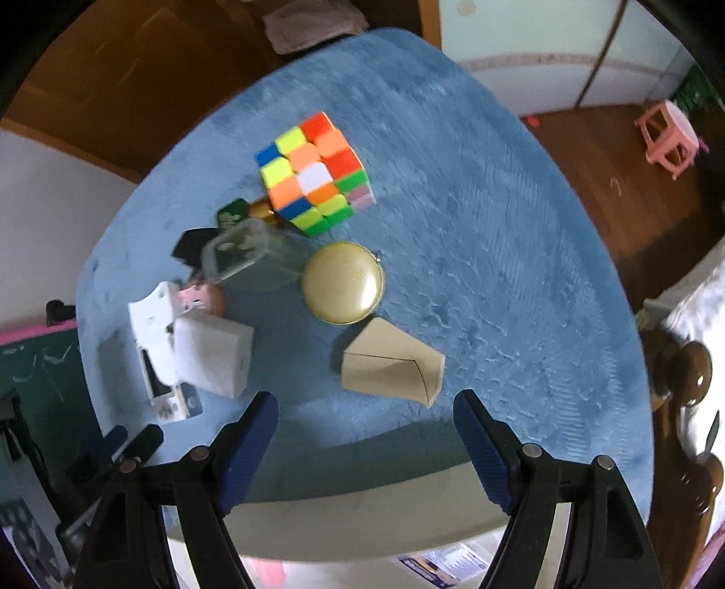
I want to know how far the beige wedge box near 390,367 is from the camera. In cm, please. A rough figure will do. Roughly 16 centimeters from the viewpoint.
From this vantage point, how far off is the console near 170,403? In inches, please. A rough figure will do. Its depth is about 8 inches.
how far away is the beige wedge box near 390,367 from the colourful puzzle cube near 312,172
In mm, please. It comes to 118 millimeters.
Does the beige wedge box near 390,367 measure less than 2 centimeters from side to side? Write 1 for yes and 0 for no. 0
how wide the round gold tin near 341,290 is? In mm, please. Something like 54 millimeters.
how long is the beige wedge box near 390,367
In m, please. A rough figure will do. I'd say 0.06 meters.
